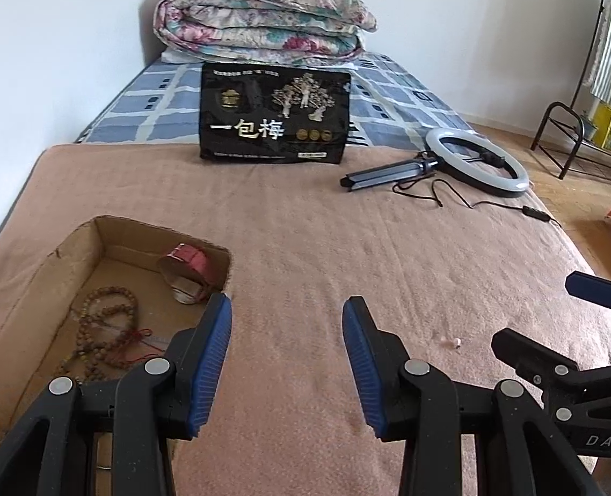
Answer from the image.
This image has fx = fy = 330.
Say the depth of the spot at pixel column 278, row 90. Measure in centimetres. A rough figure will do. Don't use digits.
Forty-six centimetres

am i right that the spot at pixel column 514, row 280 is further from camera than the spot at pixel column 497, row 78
No

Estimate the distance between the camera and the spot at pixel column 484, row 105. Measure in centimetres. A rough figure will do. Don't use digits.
One hundred sixty-nine centimetres

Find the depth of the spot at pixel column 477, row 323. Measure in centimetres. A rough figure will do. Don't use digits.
Thirty-five centimetres

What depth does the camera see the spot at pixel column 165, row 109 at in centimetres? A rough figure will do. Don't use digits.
Sixty-five centimetres

